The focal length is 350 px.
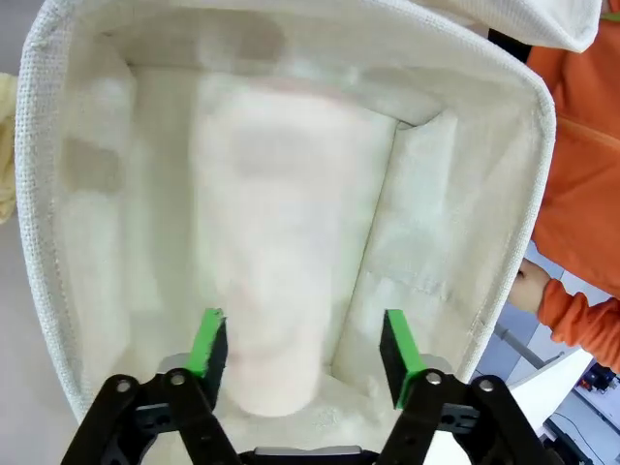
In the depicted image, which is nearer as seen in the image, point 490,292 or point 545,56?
point 490,292

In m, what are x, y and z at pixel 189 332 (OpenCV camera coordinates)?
(-0.093, 0.071, 0.252)

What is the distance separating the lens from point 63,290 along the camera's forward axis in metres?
0.094

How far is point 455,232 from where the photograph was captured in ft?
0.695

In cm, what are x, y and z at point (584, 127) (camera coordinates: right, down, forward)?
(32.0, -13.2, 30.5)

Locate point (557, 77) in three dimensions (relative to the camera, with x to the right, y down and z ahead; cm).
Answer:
(31.6, -20.9, 33.5)

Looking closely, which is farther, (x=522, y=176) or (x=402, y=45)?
(x=522, y=176)

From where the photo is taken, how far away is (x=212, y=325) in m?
0.127

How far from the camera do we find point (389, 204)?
255 mm

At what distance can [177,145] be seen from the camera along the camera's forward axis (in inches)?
7.63

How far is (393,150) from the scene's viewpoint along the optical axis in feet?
0.804

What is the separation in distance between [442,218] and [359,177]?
0.067 m

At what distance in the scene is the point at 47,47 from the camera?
63 mm

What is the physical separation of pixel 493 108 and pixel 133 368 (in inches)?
11.57

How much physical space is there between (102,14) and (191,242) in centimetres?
15.9

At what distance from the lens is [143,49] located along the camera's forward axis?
0.462 ft

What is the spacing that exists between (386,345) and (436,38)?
0.392ft

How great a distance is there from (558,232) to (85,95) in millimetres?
477

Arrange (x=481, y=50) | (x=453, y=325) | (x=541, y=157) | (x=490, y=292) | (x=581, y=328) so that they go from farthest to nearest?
(x=581, y=328) → (x=453, y=325) → (x=490, y=292) → (x=541, y=157) → (x=481, y=50)

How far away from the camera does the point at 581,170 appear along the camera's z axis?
316 mm

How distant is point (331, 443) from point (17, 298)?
259 mm

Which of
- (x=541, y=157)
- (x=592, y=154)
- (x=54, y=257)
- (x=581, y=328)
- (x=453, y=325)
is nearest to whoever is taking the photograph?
(x=54, y=257)

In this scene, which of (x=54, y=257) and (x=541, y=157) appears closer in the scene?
(x=54, y=257)
